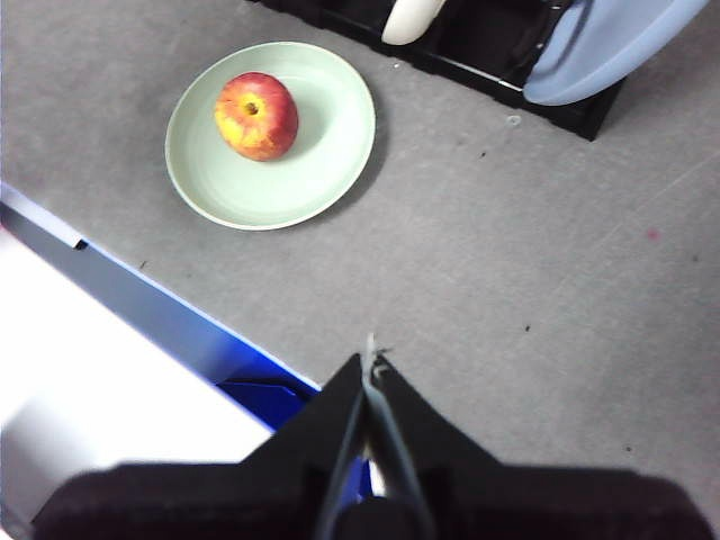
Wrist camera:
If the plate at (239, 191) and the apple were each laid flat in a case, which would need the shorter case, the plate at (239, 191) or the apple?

the apple

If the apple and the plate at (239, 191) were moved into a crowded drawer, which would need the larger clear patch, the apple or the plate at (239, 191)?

the plate

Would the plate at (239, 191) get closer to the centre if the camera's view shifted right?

no

